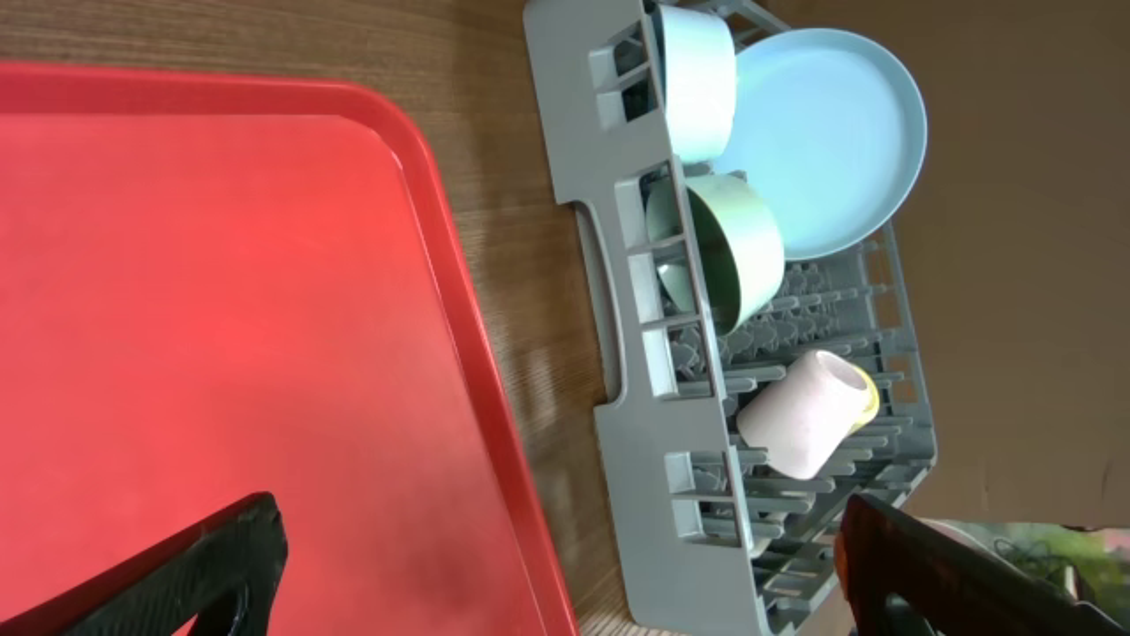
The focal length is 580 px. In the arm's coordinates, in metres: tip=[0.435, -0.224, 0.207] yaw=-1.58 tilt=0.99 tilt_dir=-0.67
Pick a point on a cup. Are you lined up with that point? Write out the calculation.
Cup: pixel (798, 421)
Going straight down, the gripper lands at: (225, 486)
Gap right in the image ≈ 0.356 m
Gap up in the image ≈ 0.047 m
Image right, in the arm's axes = (cos(yaw), sin(yaw)) = (cos(-1.58), sin(-1.58)) = (-0.009, -1.000)
Image up, in the arm's axes = (-sin(yaw), cos(yaw)) = (1.000, -0.009)
Move = gap right × image right + gap up × image up = 0.356 × (-0.009, -1.000) + 0.047 × (1.000, -0.009) = (0.044, -0.356) m
Target = tip + move = (0.435, -0.224) + (0.044, -0.356) = (0.479, -0.580) m
Distance to move = √(0.044² + (-0.356)²) = 0.359 m
Lined up (within 0.02 m)? 0.359 ≥ 0.02, so no
